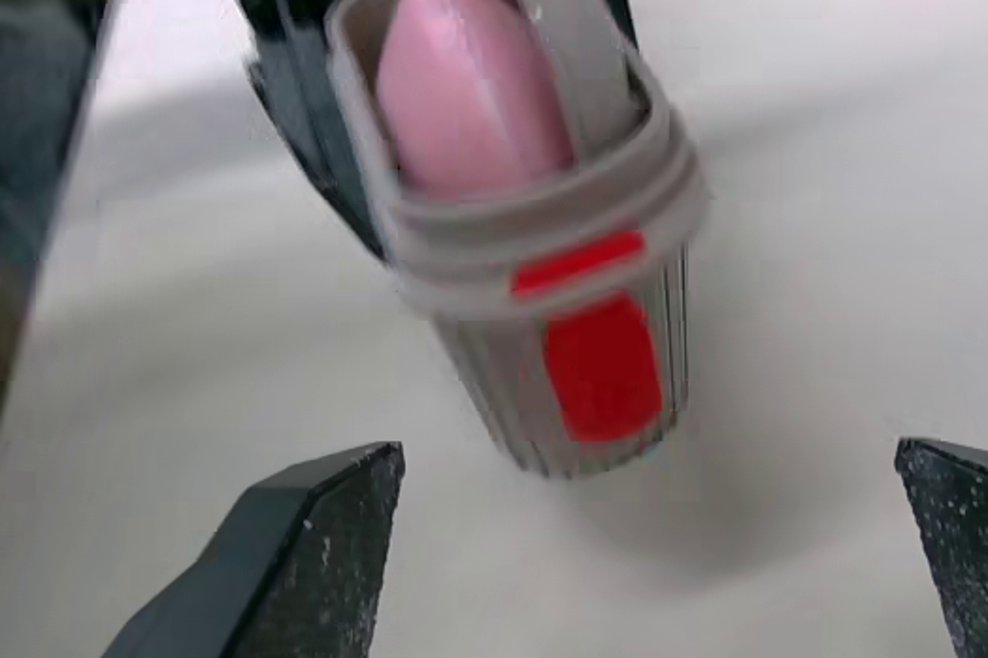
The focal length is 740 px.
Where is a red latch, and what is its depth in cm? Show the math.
Location: (608, 366)
Edges: (551, 385), (654, 356)
Apparent size = √((654 − 551)² + (385 − 356)²) = 107 px
True size ≈ 1.7 cm
Distance from the camera = focal length × true size ÷ apparent size = 740 × 1.7 ÷ 107 = 11.8 cm
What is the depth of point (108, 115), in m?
0.34
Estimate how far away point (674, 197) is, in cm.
11.2
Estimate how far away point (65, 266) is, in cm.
29.3
